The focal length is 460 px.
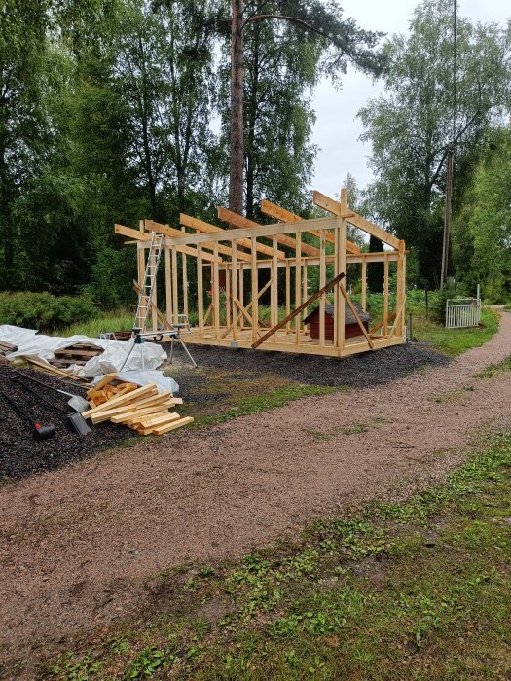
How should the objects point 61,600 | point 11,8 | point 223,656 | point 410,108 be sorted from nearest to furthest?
point 223,656, point 61,600, point 11,8, point 410,108

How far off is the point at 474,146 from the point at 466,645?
91.1 ft

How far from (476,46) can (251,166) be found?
14.5 m

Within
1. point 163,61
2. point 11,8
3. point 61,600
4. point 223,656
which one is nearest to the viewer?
point 223,656

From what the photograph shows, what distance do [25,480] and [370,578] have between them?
3061 mm

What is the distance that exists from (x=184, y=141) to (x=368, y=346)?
47.6ft

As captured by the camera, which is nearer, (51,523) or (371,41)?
(51,523)

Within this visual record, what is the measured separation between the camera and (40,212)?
17.3 meters

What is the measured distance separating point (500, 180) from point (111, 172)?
2490 centimetres

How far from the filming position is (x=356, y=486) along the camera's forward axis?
146 inches

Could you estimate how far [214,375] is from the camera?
859 cm

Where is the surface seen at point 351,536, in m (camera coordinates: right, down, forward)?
(0.61, 1.24, 2.95)

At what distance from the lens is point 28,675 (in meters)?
1.97

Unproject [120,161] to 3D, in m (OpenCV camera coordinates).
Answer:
(-5.63, -7.43, 19.34)

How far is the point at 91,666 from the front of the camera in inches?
78.3

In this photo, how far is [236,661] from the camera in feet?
6.48

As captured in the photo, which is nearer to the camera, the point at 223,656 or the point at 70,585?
the point at 223,656

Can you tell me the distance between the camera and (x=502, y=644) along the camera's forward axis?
2.00 m

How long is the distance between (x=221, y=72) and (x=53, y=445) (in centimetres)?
1974

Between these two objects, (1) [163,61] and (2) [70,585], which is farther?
(1) [163,61]

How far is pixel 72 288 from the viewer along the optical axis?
764 inches

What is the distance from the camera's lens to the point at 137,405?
229 inches

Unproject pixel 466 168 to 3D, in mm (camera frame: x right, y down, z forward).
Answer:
(11500, -9353, 25312)
